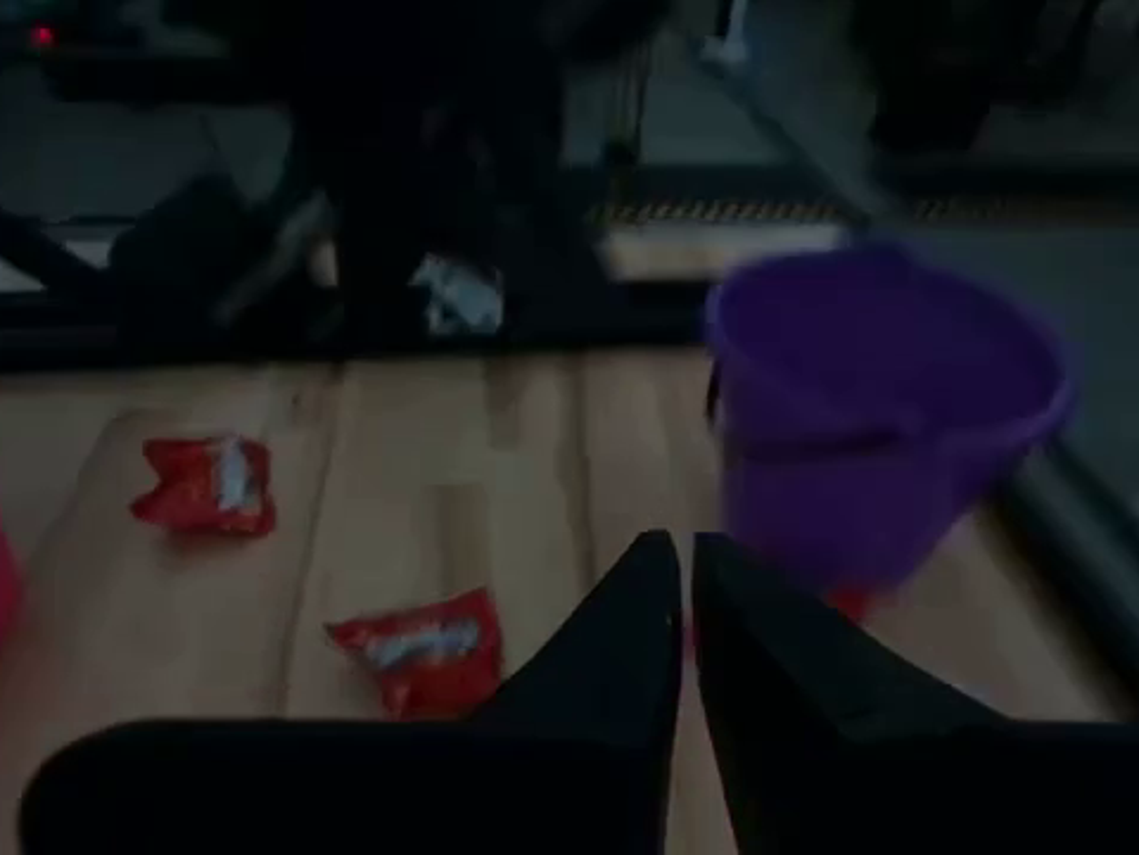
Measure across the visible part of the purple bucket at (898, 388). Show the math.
Actual size ≈ 17.5 cm
Edge pixels: (880, 246), (908, 575)
Size in the image = √((908 − 880)² + (575 − 246)²) = 330 px
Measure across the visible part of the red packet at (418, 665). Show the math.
Actual size ≈ 5.8 cm
Edge pixels: (373, 676), (502, 645)
Size in the image = √((502 − 373)² + (676 − 645)²) = 133 px
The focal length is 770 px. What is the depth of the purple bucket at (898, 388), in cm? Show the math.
Distance = focal length × actual size ÷ size in the image = 770 × 17.5 ÷ 330 = 40.8 cm
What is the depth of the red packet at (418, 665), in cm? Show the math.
Distance = focal length × actual size ÷ size in the image = 770 × 5.8 ÷ 133 = 33.6 cm
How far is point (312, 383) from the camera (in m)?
0.52
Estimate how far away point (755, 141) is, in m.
3.45
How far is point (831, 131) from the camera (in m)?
3.62
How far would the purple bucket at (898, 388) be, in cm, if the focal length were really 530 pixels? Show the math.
Distance = focal length × actual size ÷ size in the image = 530 × 17.5 ÷ 330 = 28.1 cm
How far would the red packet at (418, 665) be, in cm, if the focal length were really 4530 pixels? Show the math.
Distance = focal length × actual size ÷ size in the image = 4530 × 5.8 ÷ 133 = 197.5 cm
